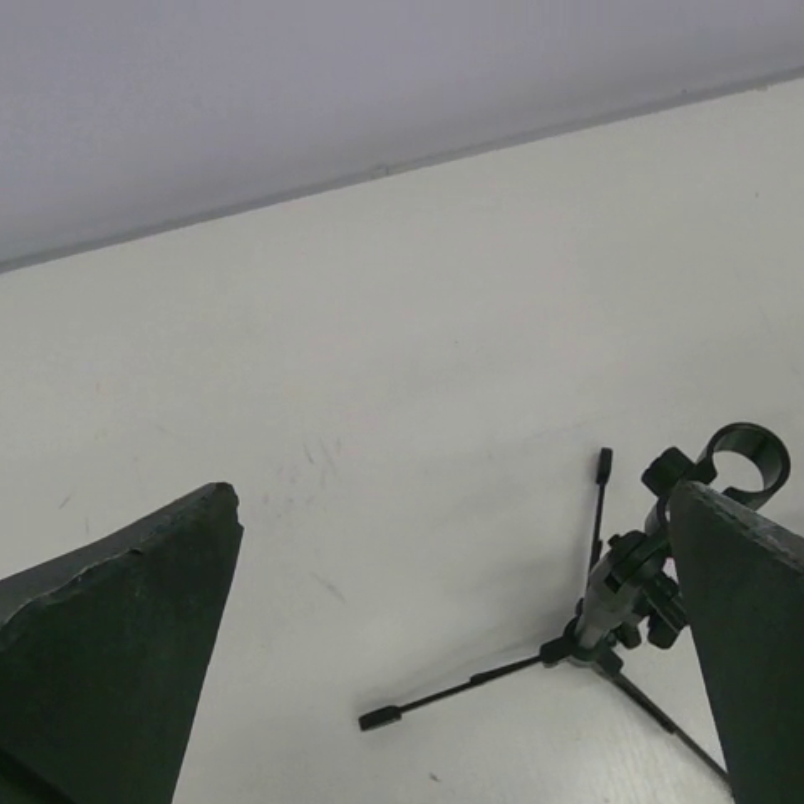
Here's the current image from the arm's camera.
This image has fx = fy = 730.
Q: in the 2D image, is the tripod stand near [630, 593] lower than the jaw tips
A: yes
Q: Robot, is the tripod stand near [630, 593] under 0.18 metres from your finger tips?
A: yes
